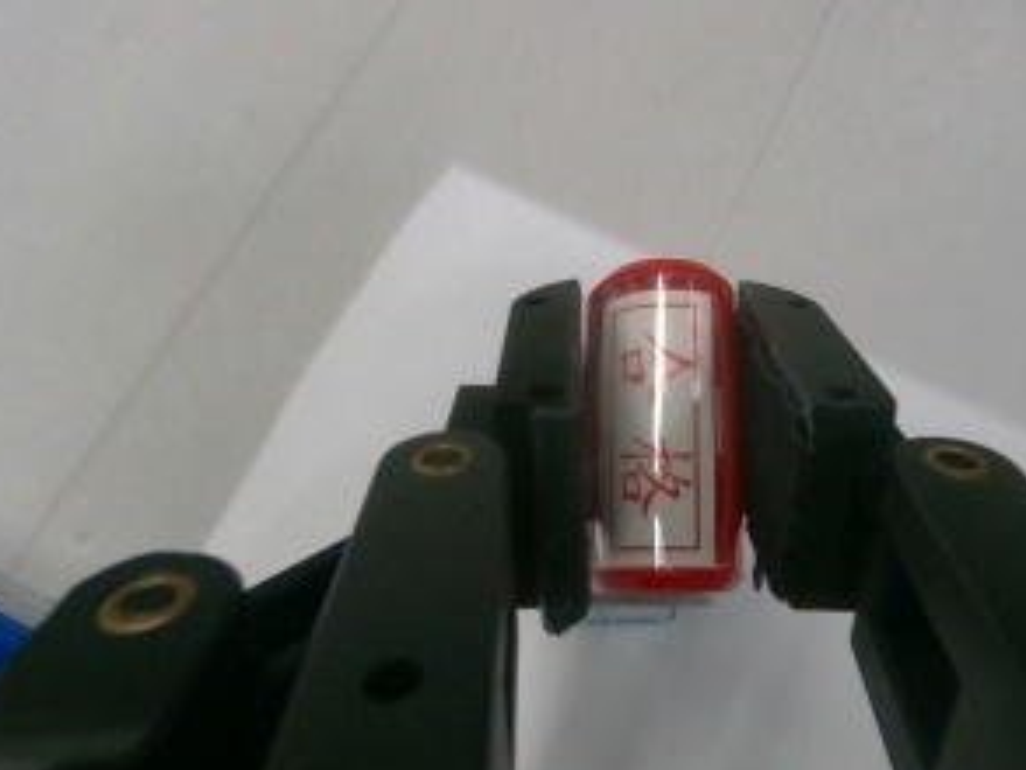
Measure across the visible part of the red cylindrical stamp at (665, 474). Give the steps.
True span ≈ 4.7 cm
Edges: (665, 260), (665, 596)
Apparent span = 596 - 260 = 336 px
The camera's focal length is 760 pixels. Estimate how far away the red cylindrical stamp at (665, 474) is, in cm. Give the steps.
Distance = focal length · true span / apparent span = 760 · 4.7 / 336 = 10.6 cm
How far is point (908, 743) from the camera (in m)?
0.073
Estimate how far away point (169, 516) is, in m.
0.142
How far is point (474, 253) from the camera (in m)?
0.161
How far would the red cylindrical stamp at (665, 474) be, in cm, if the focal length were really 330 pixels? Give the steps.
Distance = focal length · true span / apparent span = 330 · 4.7 / 336 = 4.6 cm
